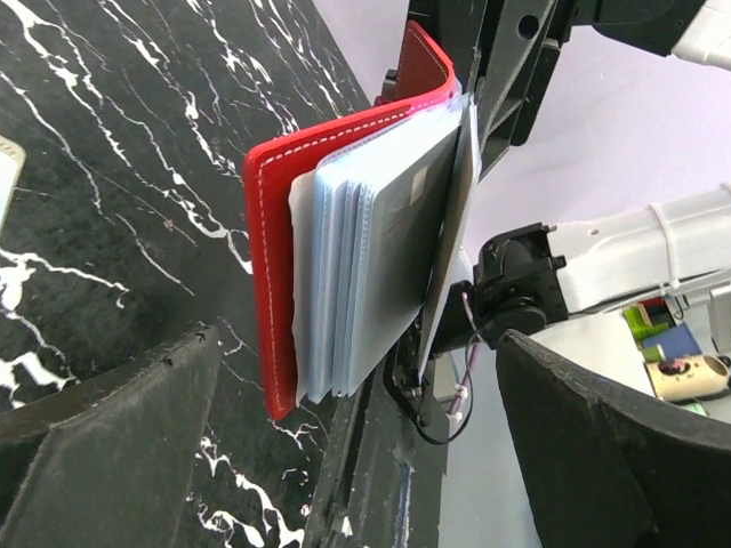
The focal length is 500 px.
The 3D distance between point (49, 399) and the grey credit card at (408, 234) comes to 105 millimeters.
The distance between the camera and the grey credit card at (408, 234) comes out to 158 millimeters.
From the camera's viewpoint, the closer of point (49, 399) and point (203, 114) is point (49, 399).
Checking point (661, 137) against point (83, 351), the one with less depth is point (83, 351).
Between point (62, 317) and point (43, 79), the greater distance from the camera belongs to point (43, 79).
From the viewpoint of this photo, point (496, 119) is 212 millimeters away.
